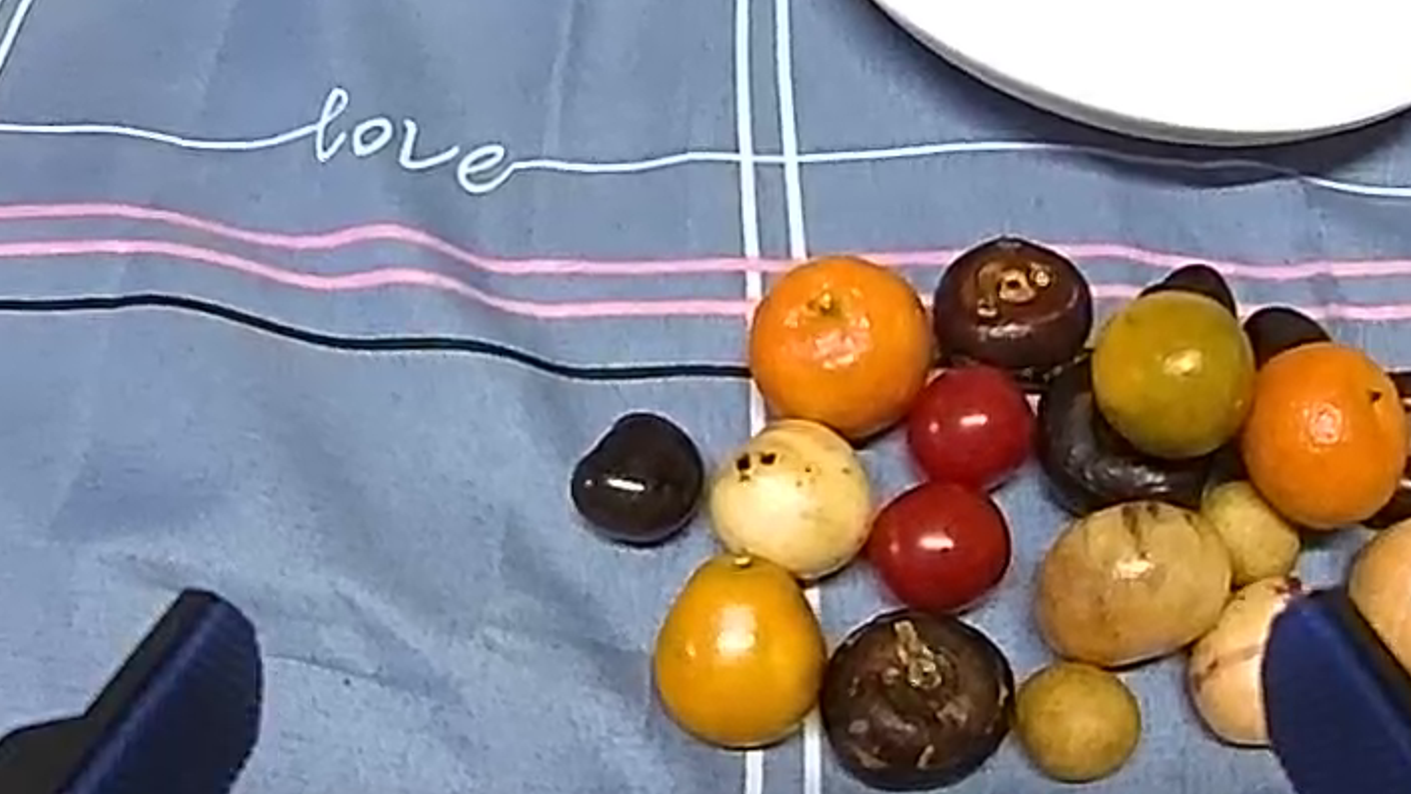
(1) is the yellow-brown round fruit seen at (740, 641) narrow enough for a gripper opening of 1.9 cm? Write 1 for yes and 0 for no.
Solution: 0
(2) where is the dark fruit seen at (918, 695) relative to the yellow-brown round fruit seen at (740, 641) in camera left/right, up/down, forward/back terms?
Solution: 3.9 cm right, 1.4 cm down, 0.2 cm forward
